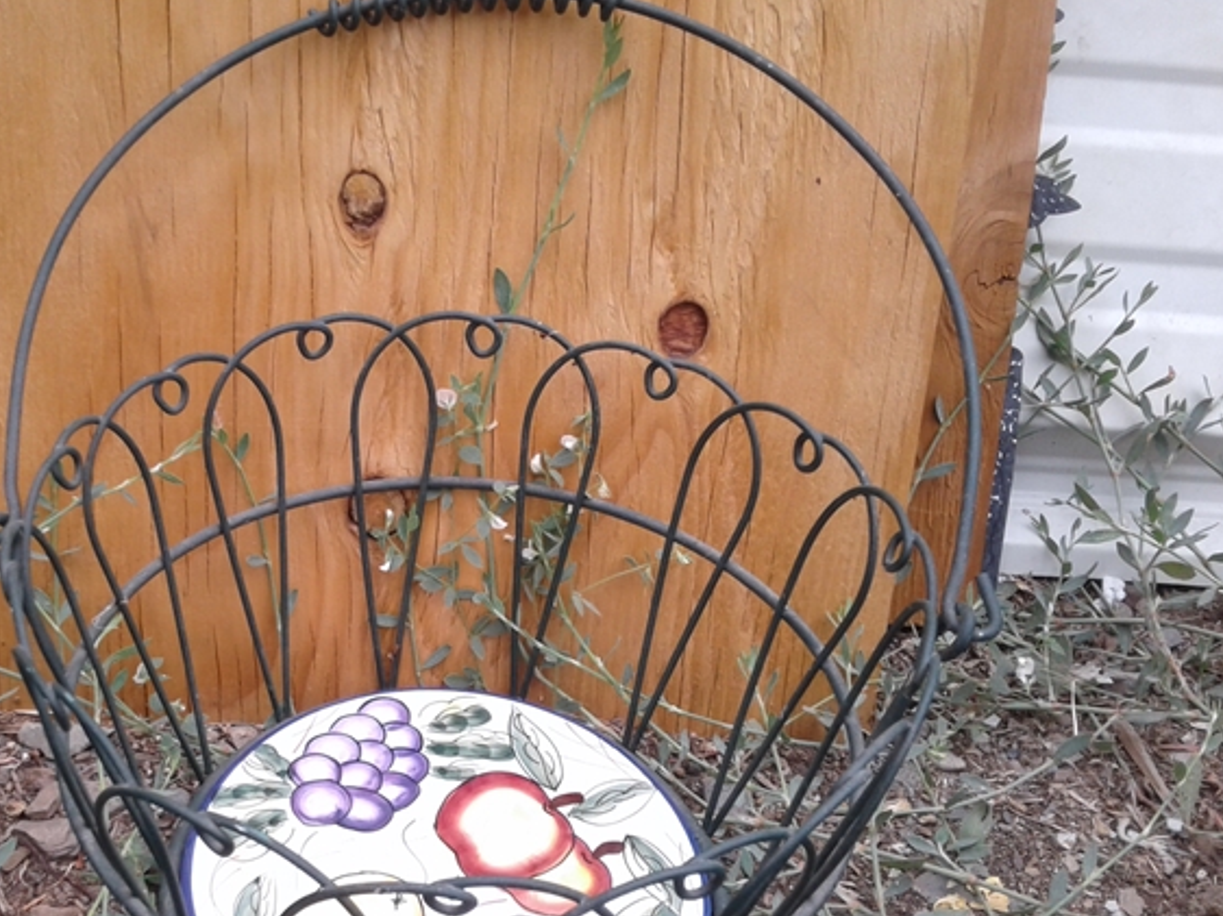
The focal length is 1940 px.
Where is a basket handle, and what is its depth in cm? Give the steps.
Location: (608, 9)
Endpoints: (146, 114), (965, 331)
Span in pixels = √((965 - 146)² + (331 - 114)²) = 847 px
True span ≈ 31.0 cm
Distance = focal length × true span / span in pixels = 1940 × 31.0 / 847 = 71.0 cm
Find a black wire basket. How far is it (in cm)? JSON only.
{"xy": [477, 692], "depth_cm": 82.1}
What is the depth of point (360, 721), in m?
0.798
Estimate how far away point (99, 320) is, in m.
0.777
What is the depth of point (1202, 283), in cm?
92.2
